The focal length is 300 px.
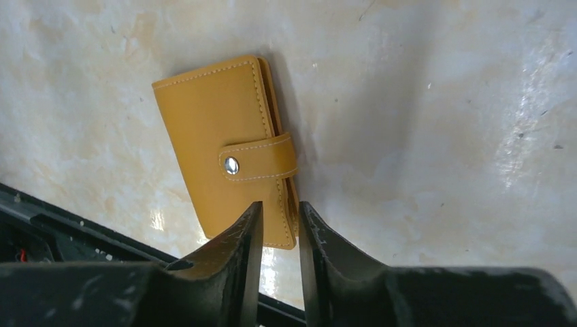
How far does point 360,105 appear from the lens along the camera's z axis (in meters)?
0.138

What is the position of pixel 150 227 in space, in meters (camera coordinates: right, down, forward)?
(-0.119, 0.053, 0.251)

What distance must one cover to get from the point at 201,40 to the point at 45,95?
180 mm

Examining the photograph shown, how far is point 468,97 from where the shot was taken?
11.8 cm

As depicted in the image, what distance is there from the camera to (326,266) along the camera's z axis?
7.1 centimetres

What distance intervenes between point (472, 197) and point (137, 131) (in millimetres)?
214

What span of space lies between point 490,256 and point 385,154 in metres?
0.068

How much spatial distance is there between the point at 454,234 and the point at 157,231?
22.1 centimetres

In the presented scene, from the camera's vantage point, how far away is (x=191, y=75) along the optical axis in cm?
15.4

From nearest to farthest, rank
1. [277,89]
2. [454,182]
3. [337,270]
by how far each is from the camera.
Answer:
[337,270], [454,182], [277,89]

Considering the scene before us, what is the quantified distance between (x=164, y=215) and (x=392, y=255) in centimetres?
17.5

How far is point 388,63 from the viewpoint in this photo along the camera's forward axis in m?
0.126

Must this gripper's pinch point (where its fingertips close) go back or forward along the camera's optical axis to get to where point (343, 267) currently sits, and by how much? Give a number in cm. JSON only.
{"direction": "back", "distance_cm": 7.9}

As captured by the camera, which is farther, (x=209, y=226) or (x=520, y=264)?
(x=209, y=226)

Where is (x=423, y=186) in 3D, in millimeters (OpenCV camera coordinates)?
(64, 10, 139)

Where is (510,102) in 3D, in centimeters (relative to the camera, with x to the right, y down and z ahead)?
(8.6, -2.4, 11.3)

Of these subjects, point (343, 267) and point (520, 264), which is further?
point (520, 264)

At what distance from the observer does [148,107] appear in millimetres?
199

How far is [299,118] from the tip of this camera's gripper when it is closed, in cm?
4.6

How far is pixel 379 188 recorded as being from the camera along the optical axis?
0.488ft

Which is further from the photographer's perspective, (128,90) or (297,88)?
(128,90)

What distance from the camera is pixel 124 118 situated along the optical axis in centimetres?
21.4

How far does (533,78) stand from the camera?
0.107 m

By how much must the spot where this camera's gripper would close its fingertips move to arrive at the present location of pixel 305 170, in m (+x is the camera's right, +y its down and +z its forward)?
(0.013, -0.018, 0.014)

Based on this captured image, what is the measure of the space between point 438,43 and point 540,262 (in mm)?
106

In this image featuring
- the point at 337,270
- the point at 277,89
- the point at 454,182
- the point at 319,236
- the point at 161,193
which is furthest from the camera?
the point at 161,193

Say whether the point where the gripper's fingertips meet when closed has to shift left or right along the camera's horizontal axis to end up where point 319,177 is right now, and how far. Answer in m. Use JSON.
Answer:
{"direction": "right", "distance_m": 0.021}
